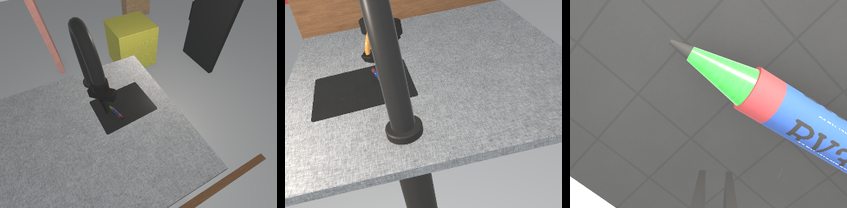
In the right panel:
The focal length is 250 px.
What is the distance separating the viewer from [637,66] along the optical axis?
0.315 ft

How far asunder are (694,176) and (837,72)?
7.4cm

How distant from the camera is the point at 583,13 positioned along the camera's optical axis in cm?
9.0

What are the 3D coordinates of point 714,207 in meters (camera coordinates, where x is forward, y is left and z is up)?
(0.120, -0.003, -0.050)

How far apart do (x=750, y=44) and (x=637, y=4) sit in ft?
0.141

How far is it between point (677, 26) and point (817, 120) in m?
0.059

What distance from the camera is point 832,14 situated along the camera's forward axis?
0.283 feet

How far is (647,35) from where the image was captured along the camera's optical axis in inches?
3.61

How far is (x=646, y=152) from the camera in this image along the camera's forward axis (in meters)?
0.110

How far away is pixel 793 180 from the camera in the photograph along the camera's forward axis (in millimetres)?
112

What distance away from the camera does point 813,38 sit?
9.0 cm

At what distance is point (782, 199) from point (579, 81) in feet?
0.338

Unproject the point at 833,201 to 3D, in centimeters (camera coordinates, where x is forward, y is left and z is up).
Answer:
(11.5, -5.9, -4.6)

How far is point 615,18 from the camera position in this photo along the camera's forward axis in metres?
0.090

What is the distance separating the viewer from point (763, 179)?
113 mm

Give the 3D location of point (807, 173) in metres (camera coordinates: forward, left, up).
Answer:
(0.111, -0.044, -0.031)
